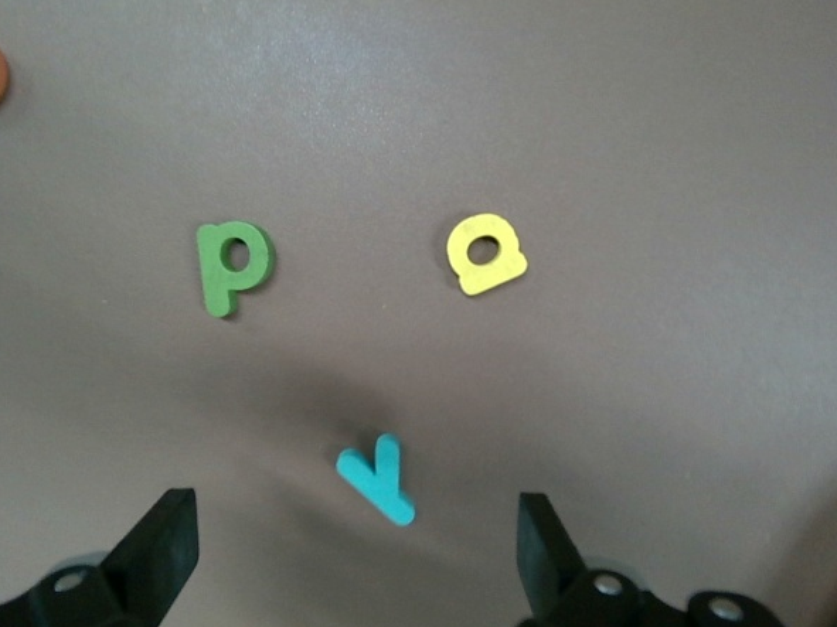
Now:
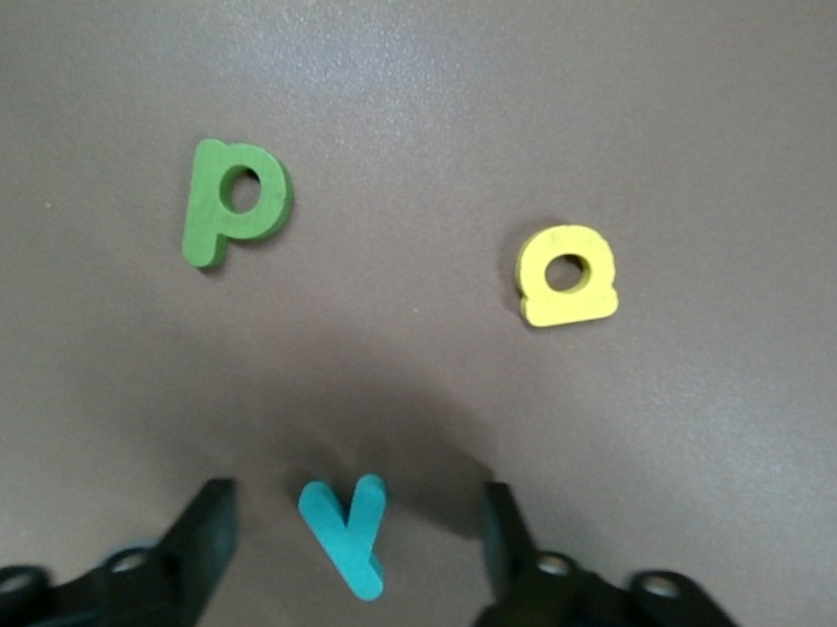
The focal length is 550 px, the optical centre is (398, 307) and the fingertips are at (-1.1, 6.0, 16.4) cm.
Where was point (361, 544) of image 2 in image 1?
[389, 485]
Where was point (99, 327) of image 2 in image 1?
[162, 378]
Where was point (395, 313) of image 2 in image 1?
[370, 312]
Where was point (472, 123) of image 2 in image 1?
[387, 159]
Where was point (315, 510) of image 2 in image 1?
[349, 469]
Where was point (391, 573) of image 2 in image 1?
[420, 501]
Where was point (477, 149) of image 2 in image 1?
[397, 176]
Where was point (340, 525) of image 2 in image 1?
[370, 475]
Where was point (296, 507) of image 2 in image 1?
[336, 470]
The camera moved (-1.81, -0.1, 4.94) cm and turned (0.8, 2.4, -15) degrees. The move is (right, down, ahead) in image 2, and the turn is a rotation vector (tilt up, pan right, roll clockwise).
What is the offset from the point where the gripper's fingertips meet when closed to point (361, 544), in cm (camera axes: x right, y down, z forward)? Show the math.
Match in image 1: (389, 485)
Lens distortion: small
Without the rotation = (389, 485) rotated by (-0.8, -2.4, 15) degrees = (319, 483)
Parallax in y = 483 − 544 = -61 px
Pixels from centre = 483 − 307 = 176 px
Depth = (focal length × move down − pixels from centre × move ahead) / parallax = (550 × (-0.1) − 176 × 4.94) / (-61) = (-55 − 869.44) / (-61) = -924.44 / (-61) = 15.2 cm
Right of the camera = (x − centre x) × depth / focal length = (361 − 398) × 15.2 / 550 = -1.0 cm
Down from the camera = (y − centre y) × depth / focal length = (544 − 307) × 15.2 / 550 = 6.5 cm
Offset = (right, down, depth) − fingertips = (-1.0, 6.5, 15.2) − (-1.1, 6.0, 16.4) = (0.1, 0.5, -1.2) cm
Between the fingers? yes
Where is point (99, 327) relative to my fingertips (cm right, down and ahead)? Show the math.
Match in image 1: (162, 378)
Lens distortion: small
Without the rotation = (162, 378) rotated by (-0.8, -2.4, 15) degrees = (122, 319)
Parallax in x = 122 − 99 = 23 px
Pixels from centre = 122 − 398 = -276 px
Depth = (focal length × move right − pixels from centre × move ahead) / parallax = (550 × (-1.81) − (-276) × 4.94) / 23 = (-995.5 − (-1363.44)) / 23 = 367.94 / 23 = 16.0 cm
Right of the camera = (x − centre x) × depth / focal length = (99 − 398) × 16.0 / 550 = -8.7 cm
Down from the camera = (y − centre y) × depth / focal length = (327 − 307) × 16.0 / 550 = 0.6 cm
Offset = (right, down, depth) − fingertips = (-8.7, 0.6, 16.0) − (-1.1, 6.0, 16.4) = (-7.6, -5.4, -0.4) cm
Between the fingers? no
